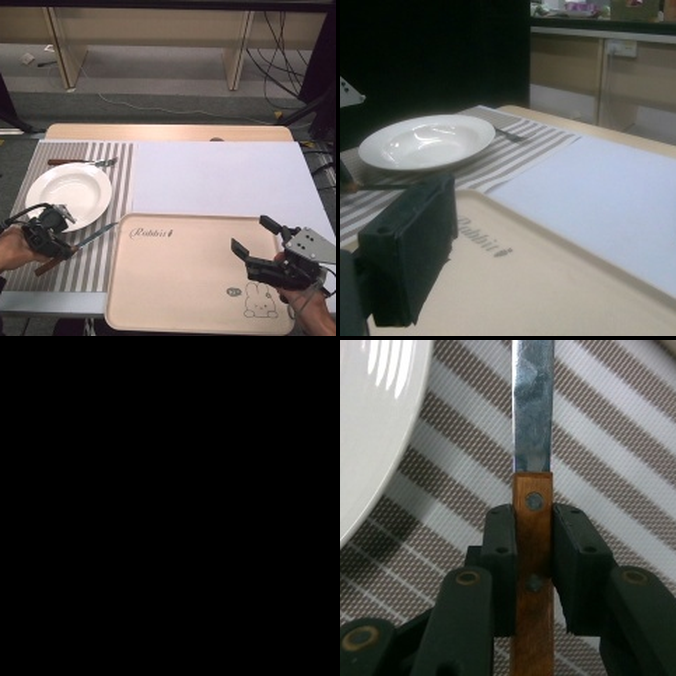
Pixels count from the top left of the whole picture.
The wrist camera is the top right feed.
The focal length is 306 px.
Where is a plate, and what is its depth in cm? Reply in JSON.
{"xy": [427, 140], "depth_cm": 54.2}
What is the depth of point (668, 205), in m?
0.393
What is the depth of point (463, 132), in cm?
54.8
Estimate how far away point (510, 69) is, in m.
0.955
